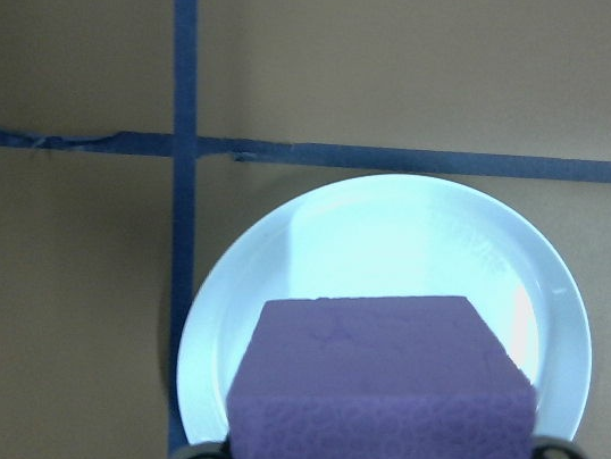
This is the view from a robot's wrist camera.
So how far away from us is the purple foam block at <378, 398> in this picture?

4.4 inches

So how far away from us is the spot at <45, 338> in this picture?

10.2 inches

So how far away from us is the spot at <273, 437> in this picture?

4.5 inches

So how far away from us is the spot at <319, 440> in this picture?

4.5 inches

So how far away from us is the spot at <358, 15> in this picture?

9.0 inches

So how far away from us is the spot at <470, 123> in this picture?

9.4 inches

